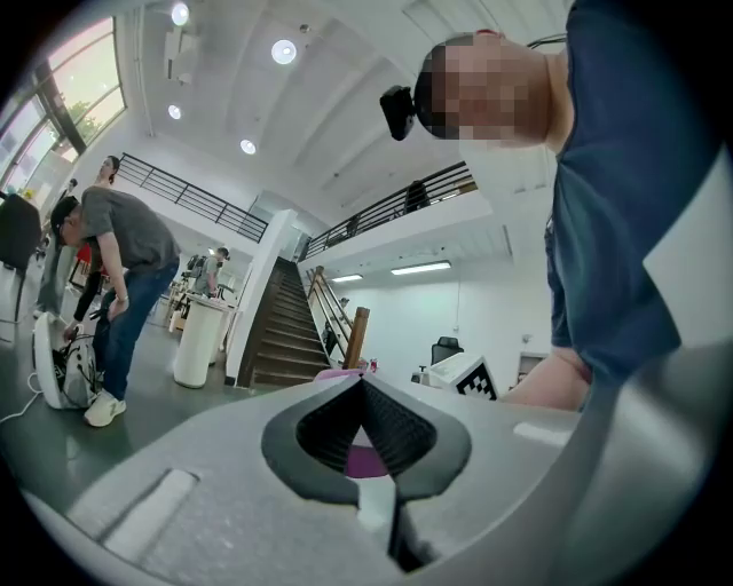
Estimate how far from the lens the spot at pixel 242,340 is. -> Somewhere near 59.1 in.
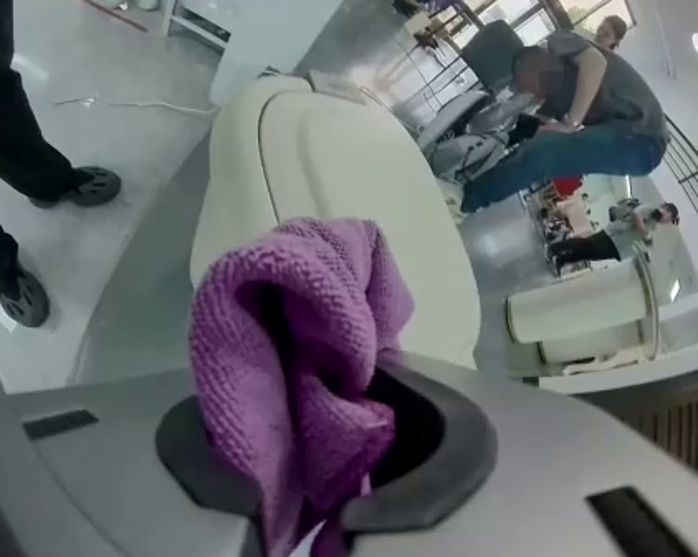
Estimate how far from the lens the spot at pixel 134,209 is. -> Somewhere near 24.1 in.
